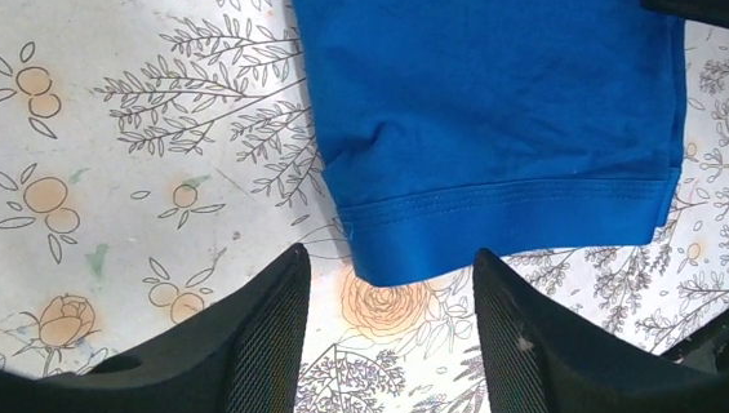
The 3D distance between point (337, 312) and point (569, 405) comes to 0.16 m.
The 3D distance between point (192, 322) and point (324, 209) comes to 0.12 m.
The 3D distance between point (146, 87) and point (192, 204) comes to 0.04 m.
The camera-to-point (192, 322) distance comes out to 0.10 m.
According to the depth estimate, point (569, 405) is 0.07 m from the camera.
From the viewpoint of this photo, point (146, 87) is 0.19 m away.
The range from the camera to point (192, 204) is 0.20 m.
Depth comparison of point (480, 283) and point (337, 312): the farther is point (337, 312).
